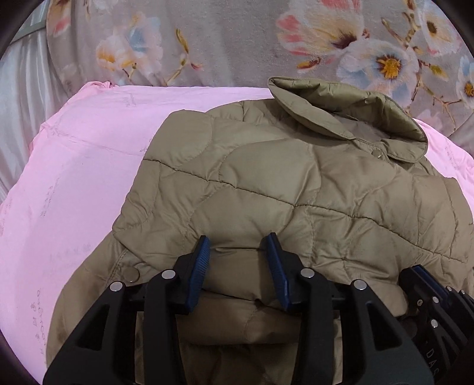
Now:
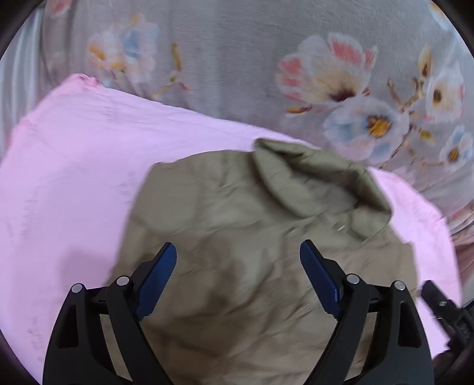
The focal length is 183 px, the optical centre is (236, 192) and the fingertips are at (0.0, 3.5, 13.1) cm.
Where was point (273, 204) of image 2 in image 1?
[300, 133]
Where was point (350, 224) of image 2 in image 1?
[388, 151]
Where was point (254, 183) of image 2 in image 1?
[276, 120]
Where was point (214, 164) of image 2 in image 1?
[233, 110]
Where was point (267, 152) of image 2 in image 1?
[283, 90]
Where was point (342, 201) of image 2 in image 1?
[374, 134]
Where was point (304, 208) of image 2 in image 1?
[334, 128]
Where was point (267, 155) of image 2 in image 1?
[283, 91]
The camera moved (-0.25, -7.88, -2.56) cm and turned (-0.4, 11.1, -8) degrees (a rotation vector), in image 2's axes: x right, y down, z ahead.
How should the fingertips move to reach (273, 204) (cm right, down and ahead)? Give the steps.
Match in image 1: (300, 133)
Lens distortion: small
With the camera's turn undone = (300, 133) rotated by (0.4, -11.1, 8) degrees = (270, 141)
Shift in y = 141 - 204 = -63 px
Pixels from centre = 141 - 192 = -51 px
Depth = (focal length × move down - pixels from centre × move ahead) / shift = (183 × (-7.88) - (-51) × (-2.56)) / (-63) = (-1442.04 - 130.56) / (-63) = -1572.6 / (-63) = 25.0 cm
Right of the camera = (x - centre x) × depth / focal length = (273 - 236) × 25.0 / 183 = 5.1 cm
Down from the camera = (y - centre y) × depth / focal length = (204 - 192) × 25.0 / 183 = 1.6 cm
From the fingertips = (right, down, depth) - fingertips = (5.1, 1.6, 25.0) - (0.0, 3.5, 13.1) = (5.1, -1.9, 11.9) cm
Between the fingers? no
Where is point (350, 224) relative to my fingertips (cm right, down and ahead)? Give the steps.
Match in image 1: (388, 151)
Lens distortion: too large to triangulate
Estimated depth ≈ 23.9 cm
Right of the camera ≈ 17.6 cm
Down from the camera ≈ 4.8 cm
From the fingertips = (right, down, depth) - fingertips = (17.6, 4.8, 23.9) - (0.0, 3.5, 13.1) = (17.6, 1.3, 10.8) cm
Between the fingers? no
